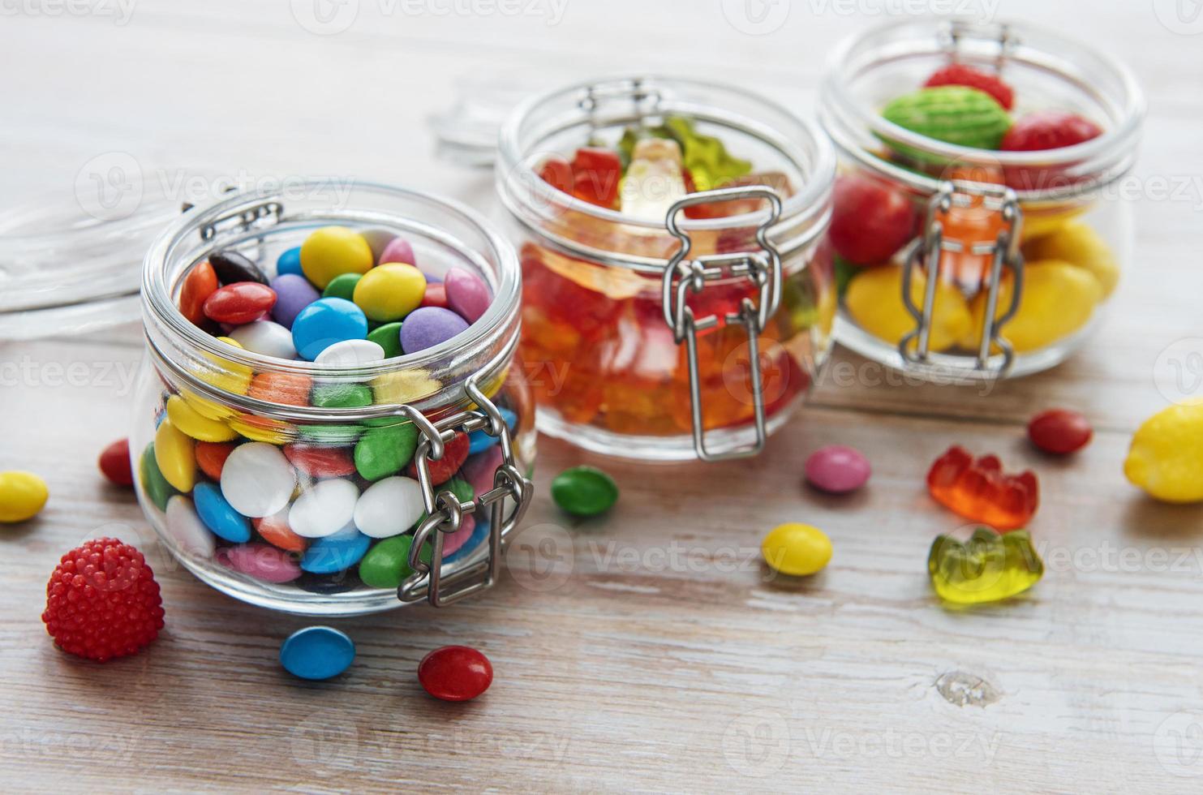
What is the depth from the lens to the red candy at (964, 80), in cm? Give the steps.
Edges: (929, 76), (1014, 100)
Actual span parallel to the image plane ≈ 2.0 cm
Apparent span = sqrt((1014 - 929)^2 + (100 - 76)^2) = 88 px
Focal length ≈ 2990 px
Distance = focal length * actual span / apparent span = 2990 * 2.0 / 88 = 68.0 cm
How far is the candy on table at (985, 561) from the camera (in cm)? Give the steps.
Edges: (927, 566), (1044, 566)
Actual span parallel to the image plane ≈ 2.4 cm
Apparent span = 1044 - 927 = 117 px
Distance = focal length * actual span / apparent span = 2990 * 2.4 / 117 = 61.3 cm
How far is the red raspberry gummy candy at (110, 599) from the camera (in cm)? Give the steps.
Edges: (104, 536), (104, 661)
Actual span parallel to the image plane ≈ 2.4 cm
Apparent span = 661 - 536 = 125 px
Distance = focal length * actual span / apparent span = 2990 * 2.4 / 125 = 57.4 cm
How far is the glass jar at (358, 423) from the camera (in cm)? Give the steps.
Edges: (334, 178), (334, 617)
Actual span parallel to the image plane ≈ 8.4 cm
Apparent span = 617 - 178 = 439 px
Distance = focal length * actual span / apparent span = 2990 * 8.4 / 439 = 57.2 cm
